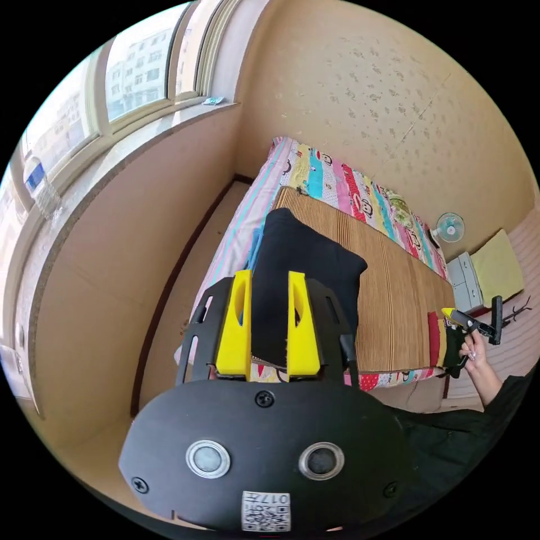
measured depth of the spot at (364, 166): 1.24 m
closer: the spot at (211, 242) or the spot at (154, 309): The spot at (154, 309)
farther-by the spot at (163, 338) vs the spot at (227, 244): 0.47 m
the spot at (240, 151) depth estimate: 1.43 m
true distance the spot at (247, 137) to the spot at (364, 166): 1.26 m
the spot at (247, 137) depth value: 1.28 m
